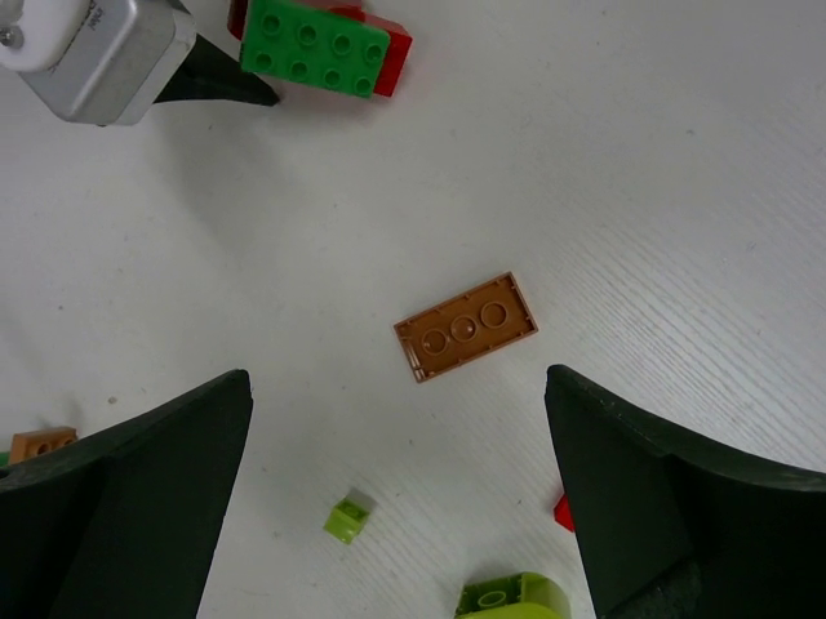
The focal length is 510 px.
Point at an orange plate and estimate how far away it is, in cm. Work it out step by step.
Pixel: (480, 321)
Edges: (406, 353), (523, 301)
Size in pixels = sqrt((523 - 406)**2 + (353 - 301)**2) = 128 px
Real size ~ 6.3 cm
Depth = focal length * real size / size in pixels = 510 * 6.3 / 128 = 25.1 cm
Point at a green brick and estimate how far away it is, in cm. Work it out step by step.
Pixel: (300, 44)
Edges: (246, 30), (383, 61)
Size in pixels = sqrt((383 - 246)**2 + (61 - 30)**2) = 140 px
Real size ~ 6.3 cm
Depth = focal length * real size / size in pixels = 510 * 6.3 / 140 = 22.9 cm
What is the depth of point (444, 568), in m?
0.253
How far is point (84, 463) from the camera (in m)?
0.081
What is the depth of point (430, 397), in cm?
26.1
